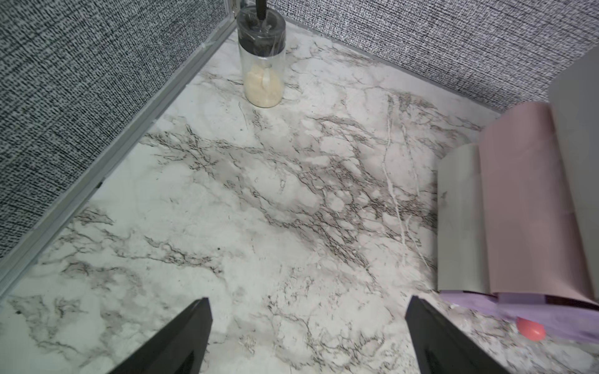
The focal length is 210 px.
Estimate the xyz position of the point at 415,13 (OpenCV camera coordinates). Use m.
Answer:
(0.212, -0.323, 0.406)

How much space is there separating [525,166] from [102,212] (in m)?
0.470

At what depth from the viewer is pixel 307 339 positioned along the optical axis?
0.235m

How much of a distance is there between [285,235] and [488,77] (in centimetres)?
53.1

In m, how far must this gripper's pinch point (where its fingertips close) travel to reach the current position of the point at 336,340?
0.186

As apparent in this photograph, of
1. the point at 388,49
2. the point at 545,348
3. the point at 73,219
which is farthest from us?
the point at 388,49

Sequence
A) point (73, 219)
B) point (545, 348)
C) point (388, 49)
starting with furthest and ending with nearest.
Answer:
point (388, 49) → point (545, 348) → point (73, 219)

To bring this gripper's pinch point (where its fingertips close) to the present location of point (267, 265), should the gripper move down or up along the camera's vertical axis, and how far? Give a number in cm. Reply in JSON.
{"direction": "down", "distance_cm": 3.6}

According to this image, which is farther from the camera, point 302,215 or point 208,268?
point 302,215

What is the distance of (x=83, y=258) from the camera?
22.8cm

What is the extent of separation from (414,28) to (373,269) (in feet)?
1.475

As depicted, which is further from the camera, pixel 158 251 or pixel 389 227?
pixel 389 227

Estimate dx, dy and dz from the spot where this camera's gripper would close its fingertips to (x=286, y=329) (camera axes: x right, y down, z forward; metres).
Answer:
(-0.022, 0.097, 0.141)

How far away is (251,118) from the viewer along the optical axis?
1.093 ft

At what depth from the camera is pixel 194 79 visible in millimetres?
341

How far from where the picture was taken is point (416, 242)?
30.4cm

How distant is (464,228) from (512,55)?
0.385 metres

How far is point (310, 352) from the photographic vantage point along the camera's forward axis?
231 mm

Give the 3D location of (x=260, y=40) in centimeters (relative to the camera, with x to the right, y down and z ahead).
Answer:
(-5.6, -17.4, 25.8)

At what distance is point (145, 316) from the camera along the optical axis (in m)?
0.219

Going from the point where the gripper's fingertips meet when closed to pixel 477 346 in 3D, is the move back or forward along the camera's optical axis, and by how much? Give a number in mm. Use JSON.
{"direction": "back", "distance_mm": 29}

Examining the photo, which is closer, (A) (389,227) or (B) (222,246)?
(B) (222,246)

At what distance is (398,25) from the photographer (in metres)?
0.427

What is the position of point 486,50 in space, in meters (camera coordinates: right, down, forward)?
(0.357, -0.261, 0.414)

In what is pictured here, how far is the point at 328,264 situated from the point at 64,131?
39.2 centimetres

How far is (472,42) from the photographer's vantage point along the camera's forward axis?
41.2 cm
